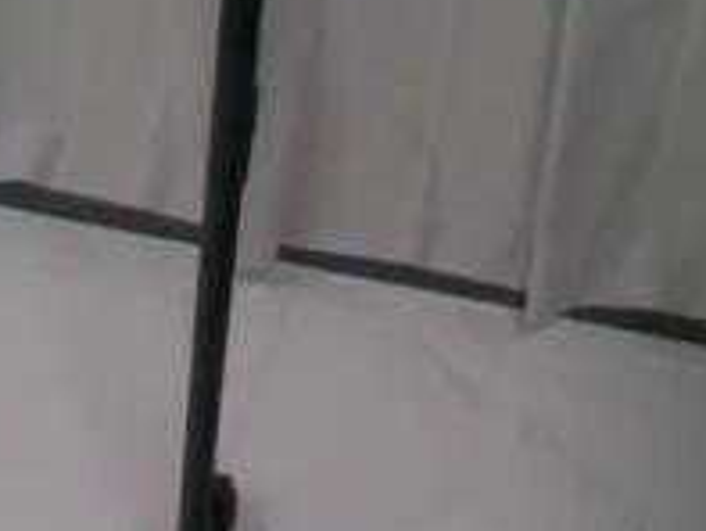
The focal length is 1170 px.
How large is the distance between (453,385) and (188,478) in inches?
22.99

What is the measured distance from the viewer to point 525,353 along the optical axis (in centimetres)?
148.0

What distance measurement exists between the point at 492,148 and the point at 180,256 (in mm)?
427

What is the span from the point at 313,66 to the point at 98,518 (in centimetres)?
66.0

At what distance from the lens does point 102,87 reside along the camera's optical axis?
1541 mm

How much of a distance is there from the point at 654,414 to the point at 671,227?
253 millimetres

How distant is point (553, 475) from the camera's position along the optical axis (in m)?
1.278

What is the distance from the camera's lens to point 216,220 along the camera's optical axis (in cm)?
75.8

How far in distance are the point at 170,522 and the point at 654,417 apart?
0.606 m

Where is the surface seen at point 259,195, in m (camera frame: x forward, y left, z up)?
(1.496, 0.121, 0.087)

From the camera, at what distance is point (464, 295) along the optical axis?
1.567m

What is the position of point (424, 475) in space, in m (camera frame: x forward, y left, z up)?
(1.244, -0.075, -0.226)

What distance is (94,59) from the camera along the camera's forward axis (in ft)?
5.002

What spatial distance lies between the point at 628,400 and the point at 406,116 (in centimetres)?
44.8

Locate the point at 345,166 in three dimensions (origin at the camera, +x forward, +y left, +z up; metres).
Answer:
(1.543, 0.012, 0.126)

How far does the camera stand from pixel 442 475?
49.16 inches

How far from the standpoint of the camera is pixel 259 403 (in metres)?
1.314

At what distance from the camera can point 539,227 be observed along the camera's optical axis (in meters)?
1.482
